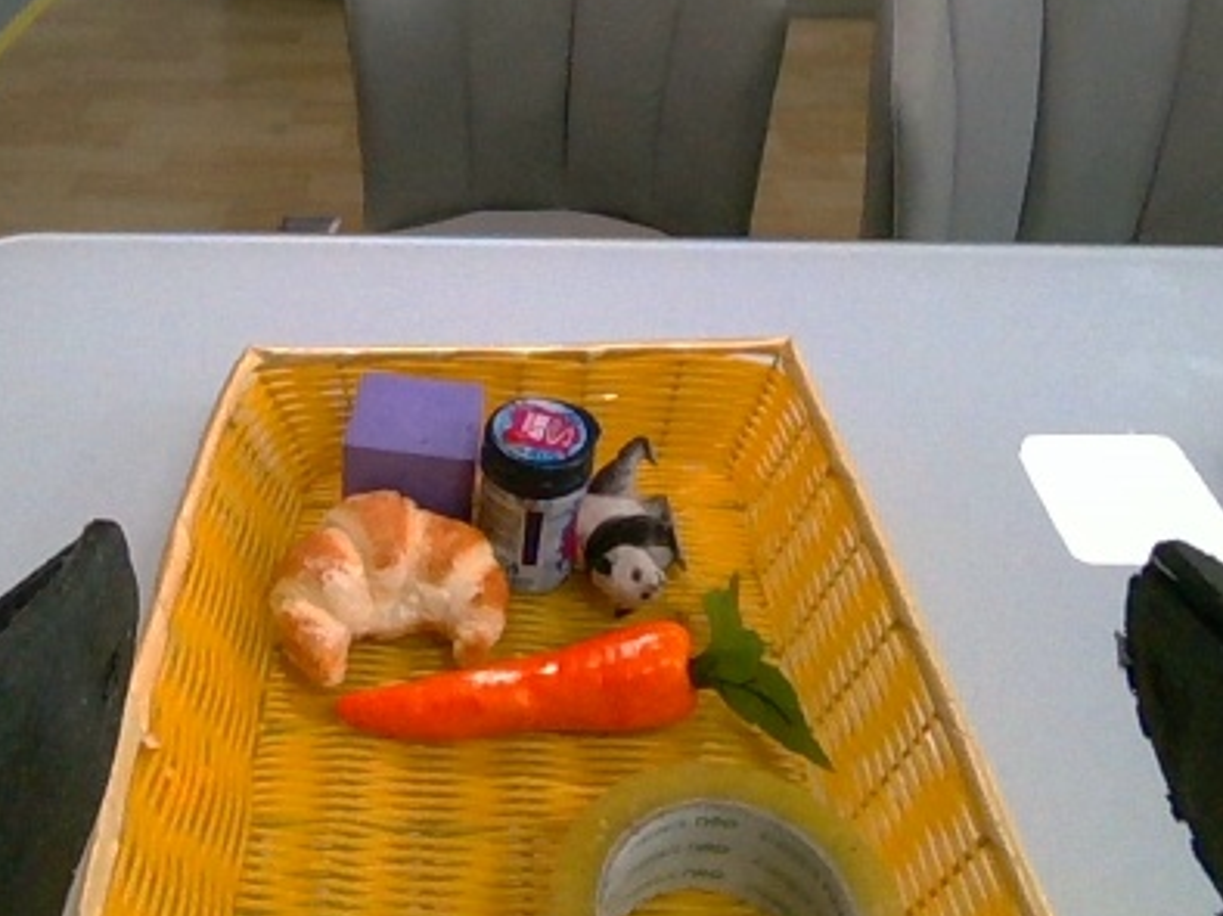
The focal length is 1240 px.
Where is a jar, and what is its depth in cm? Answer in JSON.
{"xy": [541, 439], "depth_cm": 51.0}
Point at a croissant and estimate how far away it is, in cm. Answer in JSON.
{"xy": [389, 569], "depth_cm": 50.1}
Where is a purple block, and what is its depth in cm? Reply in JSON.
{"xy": [417, 430], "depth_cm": 54.3}
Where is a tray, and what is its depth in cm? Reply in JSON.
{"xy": [299, 874], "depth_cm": 42.5}
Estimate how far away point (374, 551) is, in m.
0.502
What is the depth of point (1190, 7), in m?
1.162
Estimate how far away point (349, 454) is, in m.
0.537
